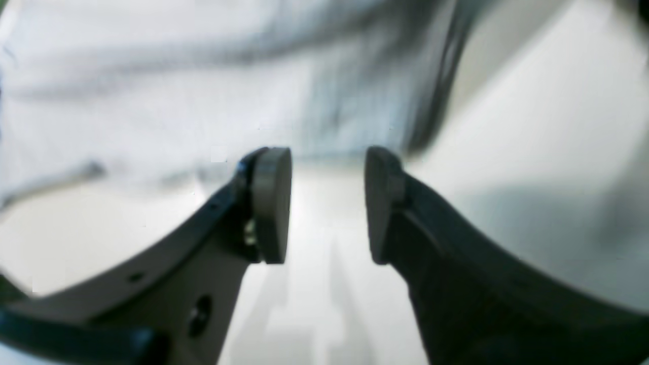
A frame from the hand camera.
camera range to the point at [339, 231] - 22.7 cm.
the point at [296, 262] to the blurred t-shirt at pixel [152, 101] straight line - 23.3 cm.
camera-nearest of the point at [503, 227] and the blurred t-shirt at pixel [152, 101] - The point at [503, 227].
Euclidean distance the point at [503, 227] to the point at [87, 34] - 49.6 cm.
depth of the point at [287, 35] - 26.5 cm.
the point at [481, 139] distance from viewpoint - 20.7 cm.
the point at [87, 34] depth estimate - 34.2 cm.
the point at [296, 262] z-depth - 23.3 cm.
